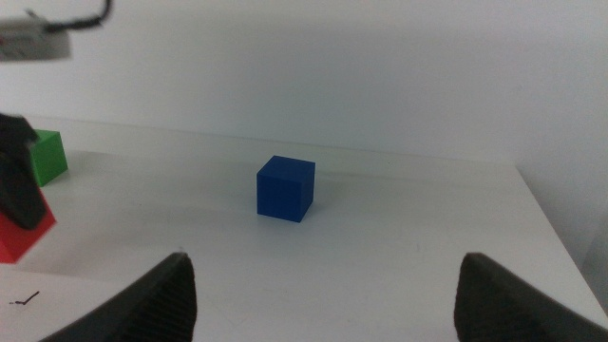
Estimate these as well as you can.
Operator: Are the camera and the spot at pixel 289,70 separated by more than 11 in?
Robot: Yes.
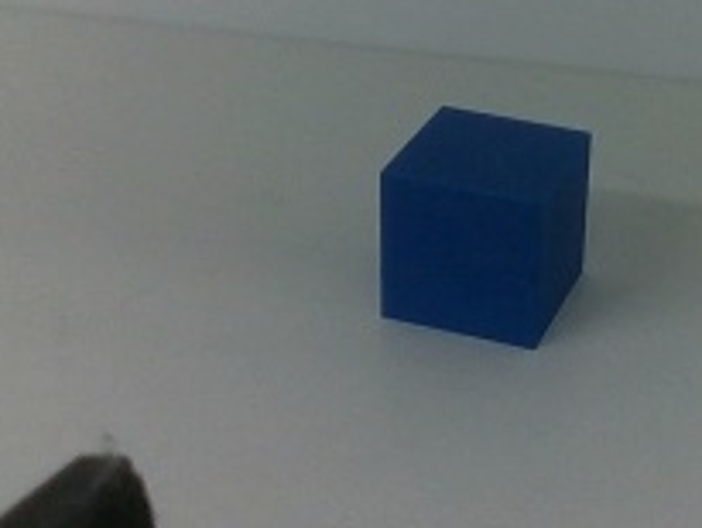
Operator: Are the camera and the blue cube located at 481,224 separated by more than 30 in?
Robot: No.
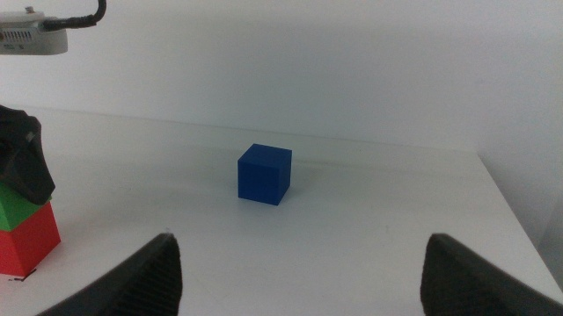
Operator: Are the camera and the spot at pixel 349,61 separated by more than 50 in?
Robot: No.
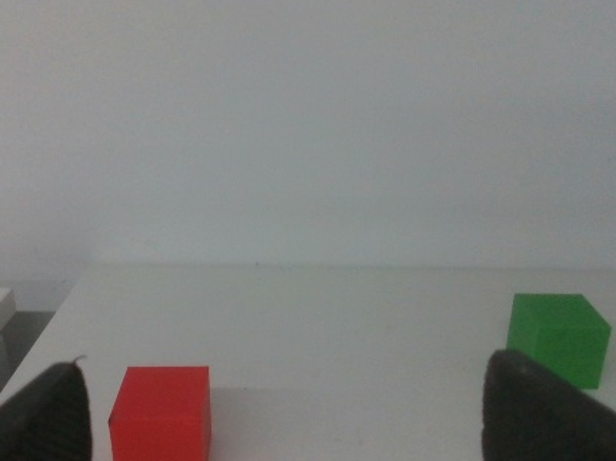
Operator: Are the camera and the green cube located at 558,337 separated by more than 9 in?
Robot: Yes.
